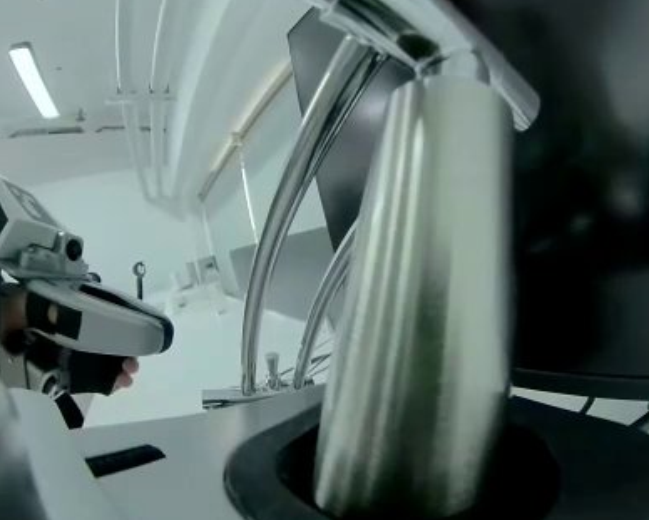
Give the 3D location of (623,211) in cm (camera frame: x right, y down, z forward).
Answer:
(13.4, -2.2, 6.3)

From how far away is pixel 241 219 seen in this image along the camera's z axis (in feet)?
6.13

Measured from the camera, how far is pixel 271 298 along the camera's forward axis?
0.92 meters

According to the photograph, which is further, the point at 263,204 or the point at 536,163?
the point at 263,204

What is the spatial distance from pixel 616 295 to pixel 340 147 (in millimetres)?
221

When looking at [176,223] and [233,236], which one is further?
[176,223]

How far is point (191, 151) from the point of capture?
6.784ft

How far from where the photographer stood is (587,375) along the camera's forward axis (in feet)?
0.30

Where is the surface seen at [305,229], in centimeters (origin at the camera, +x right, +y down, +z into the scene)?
(-8.5, -12.9, 110.8)

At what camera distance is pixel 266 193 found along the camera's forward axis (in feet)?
4.60

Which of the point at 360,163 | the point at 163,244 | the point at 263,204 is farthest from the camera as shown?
the point at 163,244

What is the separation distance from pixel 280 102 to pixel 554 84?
1.27 metres

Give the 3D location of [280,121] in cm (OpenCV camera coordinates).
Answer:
(-23.5, -64.7, 113.5)

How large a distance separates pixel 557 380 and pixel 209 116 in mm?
1958

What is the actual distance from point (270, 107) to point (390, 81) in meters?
1.28

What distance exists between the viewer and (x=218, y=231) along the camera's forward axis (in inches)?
103.20

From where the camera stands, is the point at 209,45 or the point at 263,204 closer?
the point at 209,45

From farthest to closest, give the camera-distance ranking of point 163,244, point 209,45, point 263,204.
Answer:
1. point 163,244
2. point 263,204
3. point 209,45

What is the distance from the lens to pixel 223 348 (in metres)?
0.72

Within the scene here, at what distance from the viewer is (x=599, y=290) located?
80 mm

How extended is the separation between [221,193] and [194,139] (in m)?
0.51

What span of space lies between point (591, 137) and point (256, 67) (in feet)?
4.47

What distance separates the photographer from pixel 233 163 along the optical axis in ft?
5.97
